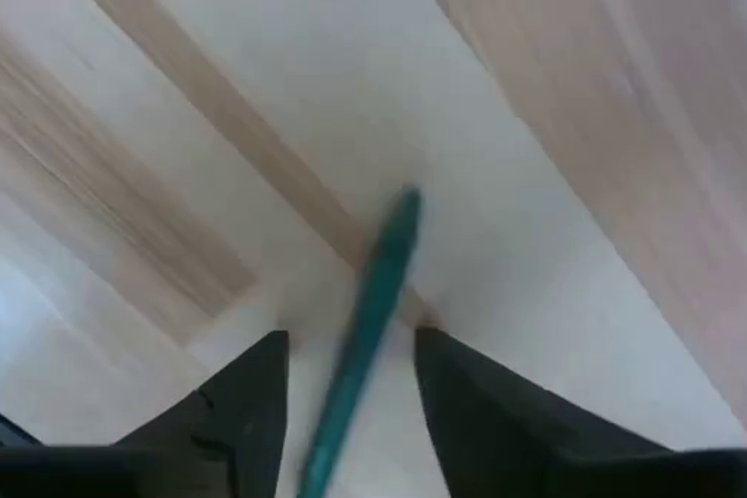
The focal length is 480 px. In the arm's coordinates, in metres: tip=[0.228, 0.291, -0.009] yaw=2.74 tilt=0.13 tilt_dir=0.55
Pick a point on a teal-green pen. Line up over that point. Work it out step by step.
Teal-green pen: at (363, 345)
Where the gripper would land: (355, 344)
Offset right in the image ≈ 0.002 m
Offset up in the image ≈ 0.000 m
Image right, in the arm's axes = (cos(yaw), sin(yaw)) = (cos(2.74), sin(2.74)) = (-0.920, 0.391)
Image up, in the arm's axes = (-sin(yaw), cos(yaw)) = (-0.391, -0.920)
Move = offset right × image right + offset up × image up = 0.002 × (-0.920, 0.391) + 0.000 × (-0.391, -0.920) = (-0.002, 0.001) m
New position = tip + move = (0.228, 0.291) + (-0.002, 0.001) = (0.226, 0.292) m
Distance to move = √((-0.002)² + 0.001²) = 0.002 m
Lined up to begin with (within 0.02 m)? 0.002 < 0.02, so yes
